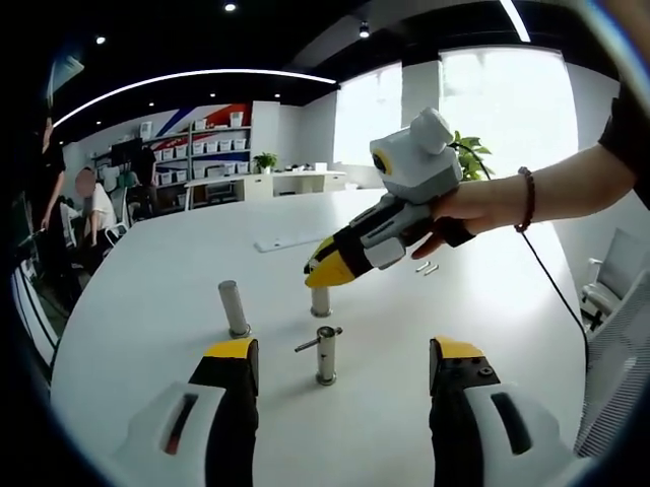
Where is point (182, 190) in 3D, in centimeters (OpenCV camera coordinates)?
(-356.9, -130.3, 382.6)

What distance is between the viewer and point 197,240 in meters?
0.453

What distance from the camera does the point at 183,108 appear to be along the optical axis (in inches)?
133.82

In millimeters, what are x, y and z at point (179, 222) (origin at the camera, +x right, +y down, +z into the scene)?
(-556, -86, 595)

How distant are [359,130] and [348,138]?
0.320 meters

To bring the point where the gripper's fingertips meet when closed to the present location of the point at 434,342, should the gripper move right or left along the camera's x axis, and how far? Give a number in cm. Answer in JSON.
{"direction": "right", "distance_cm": 4.8}

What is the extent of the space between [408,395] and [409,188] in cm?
18.0

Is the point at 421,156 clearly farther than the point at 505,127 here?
No

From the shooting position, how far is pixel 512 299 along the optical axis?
10.63 inches

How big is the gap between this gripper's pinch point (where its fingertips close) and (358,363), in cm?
8.9

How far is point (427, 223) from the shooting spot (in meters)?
0.177

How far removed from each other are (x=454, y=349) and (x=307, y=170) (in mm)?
3659

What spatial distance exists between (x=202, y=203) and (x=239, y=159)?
151.0 cm

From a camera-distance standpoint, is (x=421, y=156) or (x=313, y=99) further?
(x=313, y=99)

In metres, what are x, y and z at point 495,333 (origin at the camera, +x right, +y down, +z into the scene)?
(0.201, 0.111, 0.207)

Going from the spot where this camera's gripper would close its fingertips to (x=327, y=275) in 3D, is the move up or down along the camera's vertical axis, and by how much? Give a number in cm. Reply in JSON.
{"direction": "up", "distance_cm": 3.2}

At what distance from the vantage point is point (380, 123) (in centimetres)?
310.6

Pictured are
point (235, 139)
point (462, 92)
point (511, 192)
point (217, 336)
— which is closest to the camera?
point (511, 192)

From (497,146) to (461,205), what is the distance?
247.5cm

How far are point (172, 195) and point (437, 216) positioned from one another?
540.2 centimetres

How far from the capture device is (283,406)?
136mm

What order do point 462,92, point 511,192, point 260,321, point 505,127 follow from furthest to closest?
1. point 462,92
2. point 505,127
3. point 260,321
4. point 511,192

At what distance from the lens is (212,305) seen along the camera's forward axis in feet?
0.805

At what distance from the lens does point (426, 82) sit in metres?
2.085

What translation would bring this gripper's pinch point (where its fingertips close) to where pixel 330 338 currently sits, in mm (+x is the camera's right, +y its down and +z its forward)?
(-9, 5, 25)

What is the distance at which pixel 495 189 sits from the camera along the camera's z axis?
164mm

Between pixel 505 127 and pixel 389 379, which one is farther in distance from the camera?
pixel 505 127
